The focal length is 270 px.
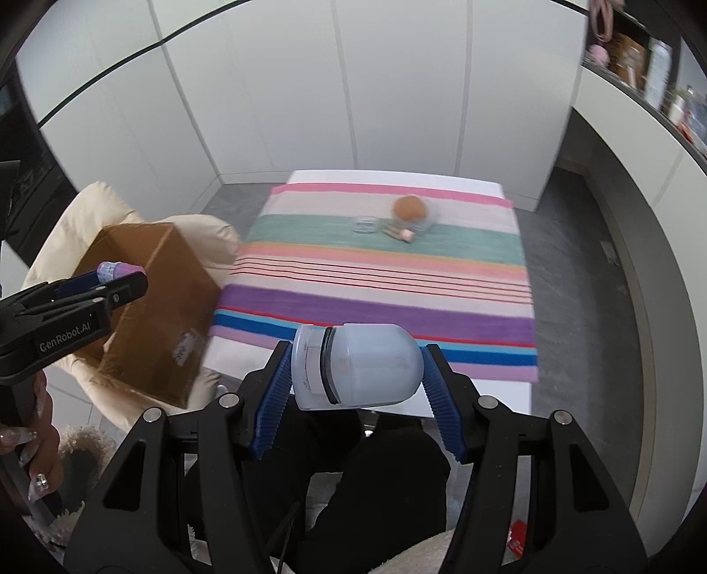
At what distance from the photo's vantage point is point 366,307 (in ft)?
1.464

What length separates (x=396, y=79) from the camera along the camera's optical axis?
81.3 cm

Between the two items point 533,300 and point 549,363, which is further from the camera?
point 533,300

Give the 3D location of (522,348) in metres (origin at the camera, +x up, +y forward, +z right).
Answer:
(-0.111, 0.372, 0.269)

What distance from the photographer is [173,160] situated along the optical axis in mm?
1089

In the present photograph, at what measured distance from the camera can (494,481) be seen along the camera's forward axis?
0.139 ft

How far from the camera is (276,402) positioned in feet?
0.282

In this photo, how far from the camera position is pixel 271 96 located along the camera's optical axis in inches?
38.18

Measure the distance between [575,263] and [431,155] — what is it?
82.7 cm

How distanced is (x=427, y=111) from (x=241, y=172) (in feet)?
3.547

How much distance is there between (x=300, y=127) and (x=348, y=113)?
0.248 m

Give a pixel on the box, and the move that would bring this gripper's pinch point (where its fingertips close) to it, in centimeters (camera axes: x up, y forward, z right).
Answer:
(150,309), offset (-1.0, 20.1, -31.5)

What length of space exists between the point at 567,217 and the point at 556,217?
0.089 metres

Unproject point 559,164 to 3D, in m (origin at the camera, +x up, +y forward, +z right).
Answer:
(0.762, 1.319, 1.358)

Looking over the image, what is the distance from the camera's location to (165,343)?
0.363 metres

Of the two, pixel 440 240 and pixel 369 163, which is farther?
pixel 369 163

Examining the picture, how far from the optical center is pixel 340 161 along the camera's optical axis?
4.006ft

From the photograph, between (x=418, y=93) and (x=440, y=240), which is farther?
(x=418, y=93)
